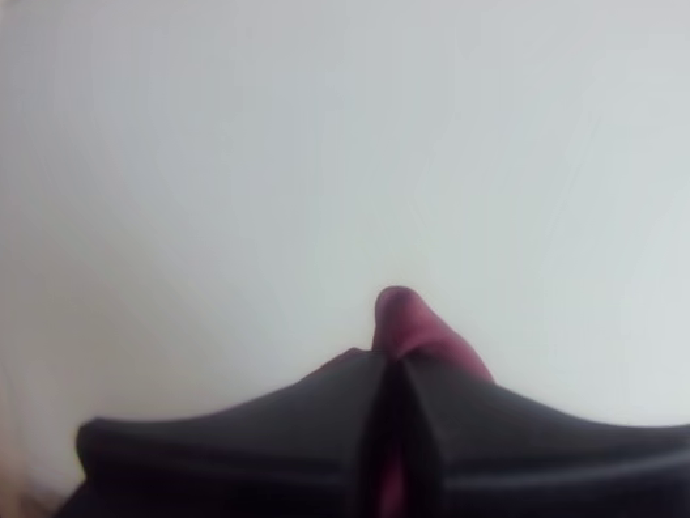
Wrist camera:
**what is distance of the point at [275, 212] to the camera**
23.4 in.

**what is distance of the point at [88, 372] to the camera**
29.6 in.

**what is distance of the point at [201, 223] to the camera**
24.9 in.

**what is distance of the point at [103, 229] to the camera**
27.4 in.

**what is distance of the point at [26, 353] to the camera**
32.5 in.

**what is distance of the point at [131, 64] to the camera**
25.5 in.

**What's the as-the-crow-flies distance from the point at [88, 372] to the point at [275, 212]?**
20.5 in.

